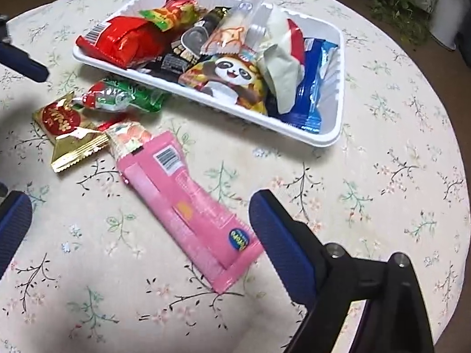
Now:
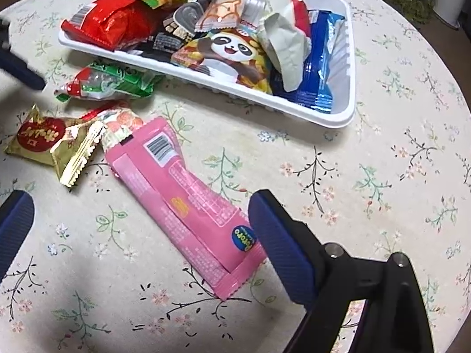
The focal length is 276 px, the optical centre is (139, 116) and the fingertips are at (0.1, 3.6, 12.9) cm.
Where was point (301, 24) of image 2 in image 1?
[297, 52]
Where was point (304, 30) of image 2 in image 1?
[299, 58]
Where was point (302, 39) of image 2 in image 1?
[297, 68]
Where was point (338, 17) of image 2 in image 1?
[331, 45]
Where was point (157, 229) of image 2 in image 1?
[163, 230]
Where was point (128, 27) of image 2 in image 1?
[139, 47]
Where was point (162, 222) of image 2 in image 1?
[168, 223]
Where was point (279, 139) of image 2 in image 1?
[272, 155]
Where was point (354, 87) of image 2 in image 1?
[341, 110]
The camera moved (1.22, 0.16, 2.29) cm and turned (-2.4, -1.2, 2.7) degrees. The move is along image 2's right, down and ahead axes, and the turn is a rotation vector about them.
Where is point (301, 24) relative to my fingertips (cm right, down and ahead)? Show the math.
Same point in image 1: (297, 52)
Lens distortion: too large to triangulate
Depth by eye ≈ 19.4 cm
Right of the camera ≈ 13.6 cm
Down from the camera ≈ -7.7 cm
Offset = (right, down, depth) - fingertips = (13.6, -7.7, 19.4) - (0.1, 3.6, 12.9) = (13.5, -11.3, 6.5) cm
Between the fingers? no
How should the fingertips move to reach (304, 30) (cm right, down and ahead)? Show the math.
Same point in image 1: (299, 58)
Lens distortion: too large to triangulate
Depth by eye ≈ 19.0 cm
Right of the camera ≈ 13.6 cm
Down from the camera ≈ -7.1 cm
Offset = (right, down, depth) - fingertips = (13.6, -7.1, 19.0) - (0.1, 3.6, 12.9) = (13.5, -10.7, 6.1) cm
Between the fingers? no
